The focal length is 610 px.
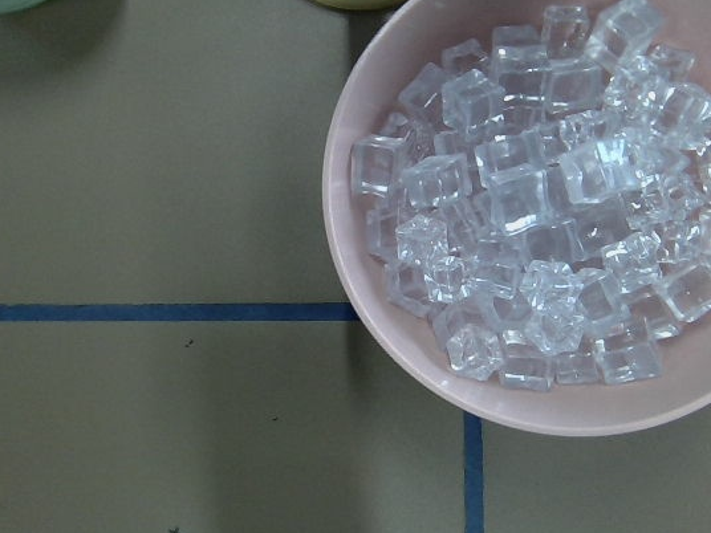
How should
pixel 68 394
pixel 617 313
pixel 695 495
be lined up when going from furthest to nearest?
pixel 68 394 → pixel 695 495 → pixel 617 313

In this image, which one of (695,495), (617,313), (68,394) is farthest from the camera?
(68,394)

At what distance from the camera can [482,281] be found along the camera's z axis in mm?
284

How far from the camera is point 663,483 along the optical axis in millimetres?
327

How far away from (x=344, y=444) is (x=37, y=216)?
22.4 cm

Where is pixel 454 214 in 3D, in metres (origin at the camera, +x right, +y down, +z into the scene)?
(0.047, -0.025, 0.290)

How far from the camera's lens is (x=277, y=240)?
352mm

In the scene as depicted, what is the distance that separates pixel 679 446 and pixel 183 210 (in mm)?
305

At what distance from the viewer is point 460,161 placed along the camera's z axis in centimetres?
29.1

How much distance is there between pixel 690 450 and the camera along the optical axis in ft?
1.07

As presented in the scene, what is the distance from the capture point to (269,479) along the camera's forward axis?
13.45 inches

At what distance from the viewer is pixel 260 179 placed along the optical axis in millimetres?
355

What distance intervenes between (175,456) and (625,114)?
29.4cm

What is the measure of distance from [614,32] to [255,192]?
200mm

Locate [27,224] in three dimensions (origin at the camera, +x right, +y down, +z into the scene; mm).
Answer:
(-195, -25, 363)

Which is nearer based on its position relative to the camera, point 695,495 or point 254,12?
point 695,495

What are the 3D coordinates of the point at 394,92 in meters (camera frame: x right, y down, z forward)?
(0.018, -0.081, 0.289)

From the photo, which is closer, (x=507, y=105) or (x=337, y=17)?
(x=507, y=105)

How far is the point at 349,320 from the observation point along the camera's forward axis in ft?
1.14

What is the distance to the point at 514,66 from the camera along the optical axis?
285 mm

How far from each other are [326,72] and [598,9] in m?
0.15

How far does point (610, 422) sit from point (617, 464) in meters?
0.10

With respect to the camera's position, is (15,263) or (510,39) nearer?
(510,39)
